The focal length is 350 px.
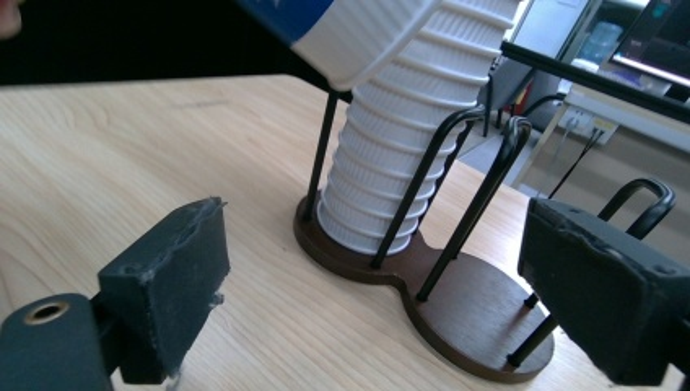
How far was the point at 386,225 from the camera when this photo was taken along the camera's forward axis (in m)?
0.24

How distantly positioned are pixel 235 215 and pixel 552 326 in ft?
0.71

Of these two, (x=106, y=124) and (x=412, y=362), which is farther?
(x=106, y=124)

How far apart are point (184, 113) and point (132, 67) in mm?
844

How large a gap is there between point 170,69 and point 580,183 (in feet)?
5.02

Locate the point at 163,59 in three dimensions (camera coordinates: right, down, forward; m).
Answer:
(-0.568, -0.433, 1.111)

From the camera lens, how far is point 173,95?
41.5 cm

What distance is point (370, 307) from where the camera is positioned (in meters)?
0.23

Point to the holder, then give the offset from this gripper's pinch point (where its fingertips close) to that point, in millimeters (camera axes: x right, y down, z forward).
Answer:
[454, 310], offset (65, 67, 120)

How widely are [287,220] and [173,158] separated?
4.67 inches

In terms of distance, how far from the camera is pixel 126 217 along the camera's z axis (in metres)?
0.23

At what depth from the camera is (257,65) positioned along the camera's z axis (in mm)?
1433

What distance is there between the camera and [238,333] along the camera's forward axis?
0.19 m

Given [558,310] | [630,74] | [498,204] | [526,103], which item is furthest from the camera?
[526,103]

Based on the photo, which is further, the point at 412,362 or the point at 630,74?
the point at 630,74

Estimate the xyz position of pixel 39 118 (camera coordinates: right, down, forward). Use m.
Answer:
(-0.259, -0.067, 0.299)

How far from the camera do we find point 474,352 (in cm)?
20.8

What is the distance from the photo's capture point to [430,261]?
269 mm
